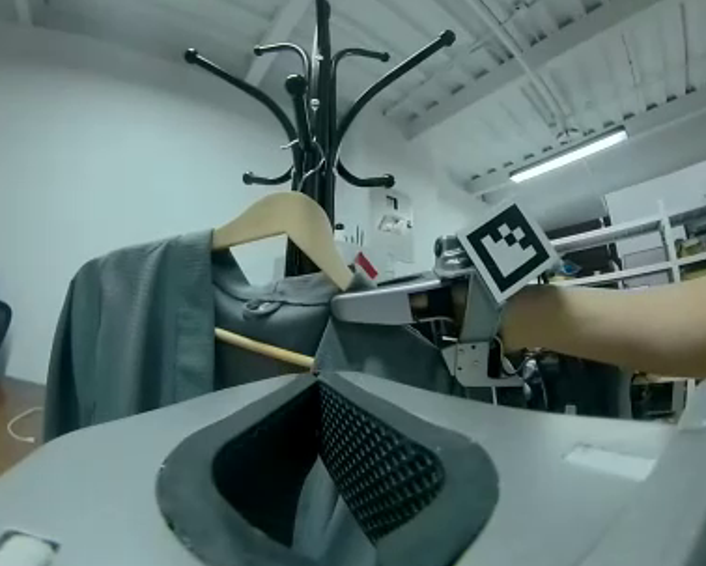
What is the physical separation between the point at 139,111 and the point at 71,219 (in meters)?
0.759

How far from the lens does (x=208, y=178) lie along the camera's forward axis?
1.433 meters

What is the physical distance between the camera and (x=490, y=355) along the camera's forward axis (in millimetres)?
244

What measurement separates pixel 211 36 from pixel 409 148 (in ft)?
6.109

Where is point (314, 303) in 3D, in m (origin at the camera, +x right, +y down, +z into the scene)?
(-0.036, 0.020, 0.273)

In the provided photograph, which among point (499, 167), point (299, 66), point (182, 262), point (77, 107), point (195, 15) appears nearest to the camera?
point (182, 262)

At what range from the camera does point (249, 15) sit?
1.156 m

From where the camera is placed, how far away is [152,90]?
1.197 m

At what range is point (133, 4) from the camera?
861mm

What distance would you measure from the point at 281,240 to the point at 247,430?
67.61 inches

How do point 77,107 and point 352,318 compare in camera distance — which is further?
point 77,107

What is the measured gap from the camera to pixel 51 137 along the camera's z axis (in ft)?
2.765

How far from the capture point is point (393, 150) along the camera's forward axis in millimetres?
2214

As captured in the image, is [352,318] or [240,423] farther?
[352,318]

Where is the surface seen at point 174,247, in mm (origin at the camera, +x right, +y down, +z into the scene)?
(-174, -30, 241)

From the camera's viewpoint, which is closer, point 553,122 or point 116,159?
point 116,159

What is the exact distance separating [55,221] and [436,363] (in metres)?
1.674

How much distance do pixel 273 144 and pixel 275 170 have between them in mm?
204

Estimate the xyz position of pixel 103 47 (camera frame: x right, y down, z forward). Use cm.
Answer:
(-155.5, -143.3, 95.5)

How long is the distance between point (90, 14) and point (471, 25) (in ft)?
8.291

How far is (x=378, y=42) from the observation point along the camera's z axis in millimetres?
1442

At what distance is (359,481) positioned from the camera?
8.4 centimetres

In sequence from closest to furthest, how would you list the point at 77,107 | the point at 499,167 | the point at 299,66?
the point at 77,107, the point at 299,66, the point at 499,167
